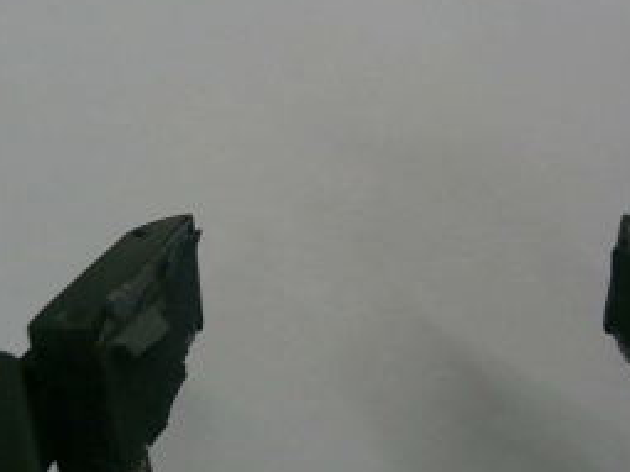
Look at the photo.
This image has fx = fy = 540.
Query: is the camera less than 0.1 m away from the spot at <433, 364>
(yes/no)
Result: No
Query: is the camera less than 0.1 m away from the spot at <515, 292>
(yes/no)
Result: No
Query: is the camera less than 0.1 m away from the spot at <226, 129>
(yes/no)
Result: No
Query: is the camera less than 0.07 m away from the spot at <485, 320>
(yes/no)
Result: No
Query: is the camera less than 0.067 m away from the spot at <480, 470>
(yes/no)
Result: No
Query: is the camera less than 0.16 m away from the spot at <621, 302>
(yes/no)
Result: Yes
